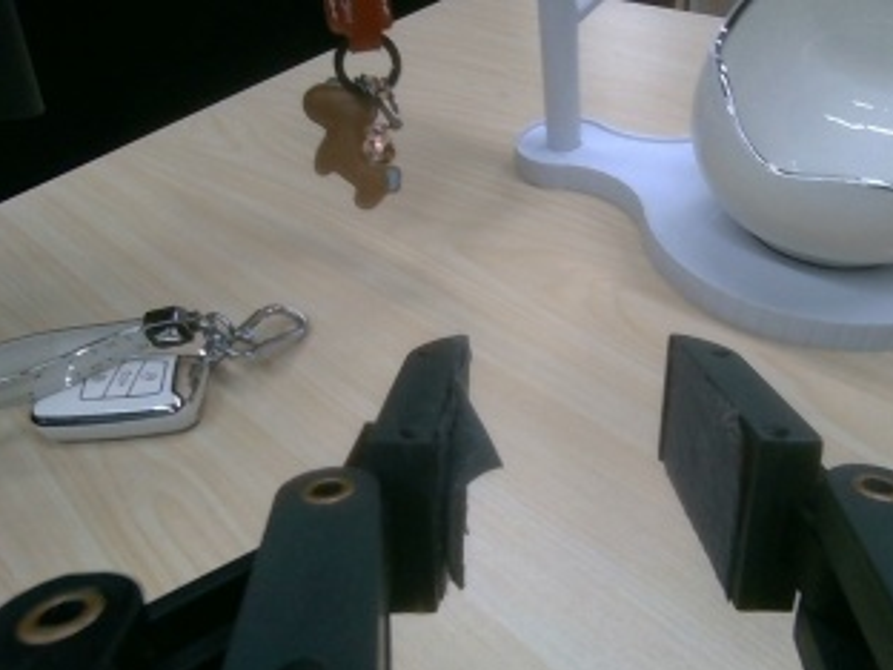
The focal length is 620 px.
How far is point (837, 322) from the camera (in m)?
0.245
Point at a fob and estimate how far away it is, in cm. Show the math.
Location: (138, 399)
Edges: (34, 407), (205, 390)
Size in pixels = √((205 - 34)² + (407 - 390)²) = 172 px
Actual size ≈ 6.6 cm
Depth = focal length · actual size / size in pixels = 620 · 6.6 / 172 = 23.8 cm
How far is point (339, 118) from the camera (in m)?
0.270
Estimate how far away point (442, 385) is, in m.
0.087
